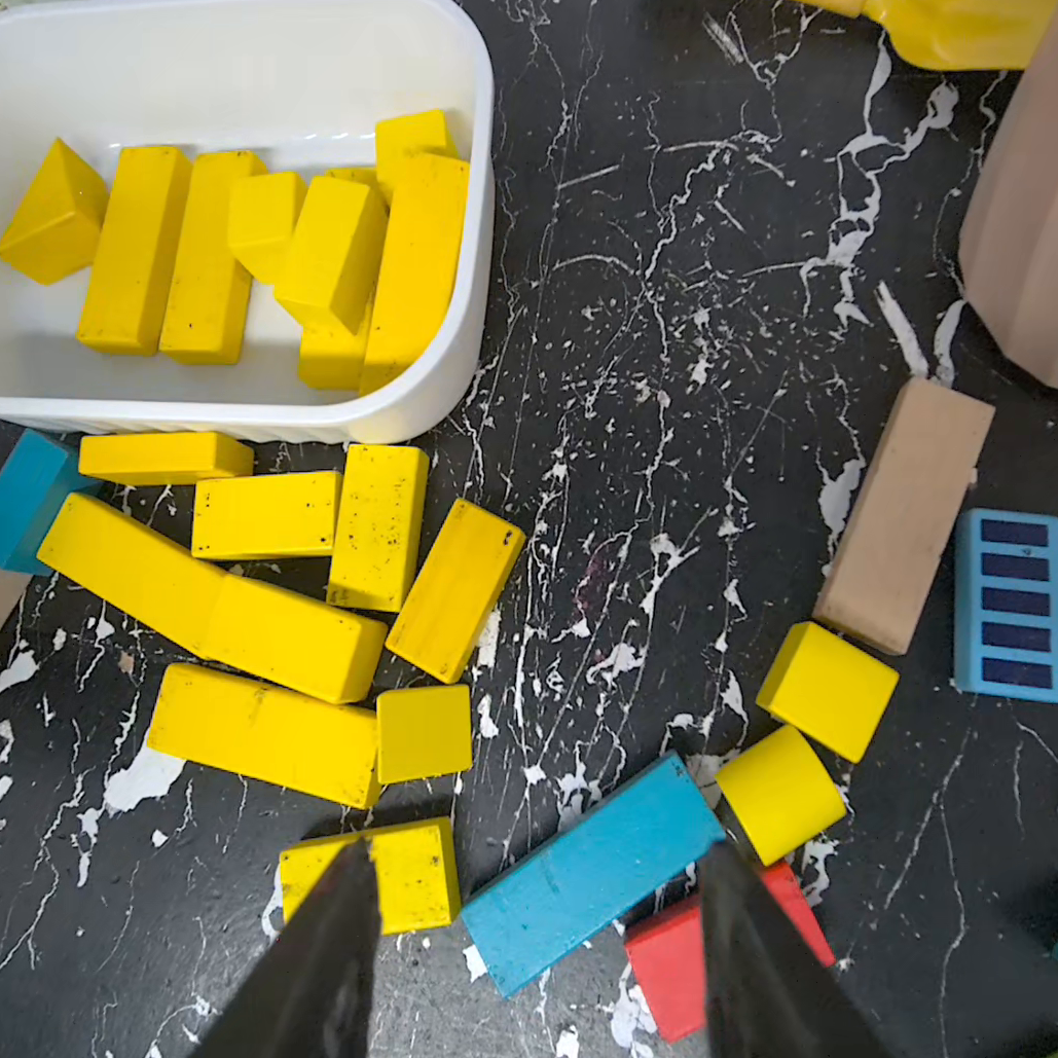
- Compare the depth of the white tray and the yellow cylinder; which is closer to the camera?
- the yellow cylinder
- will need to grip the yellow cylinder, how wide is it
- about 0.031 m
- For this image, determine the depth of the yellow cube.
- about 0.219 m
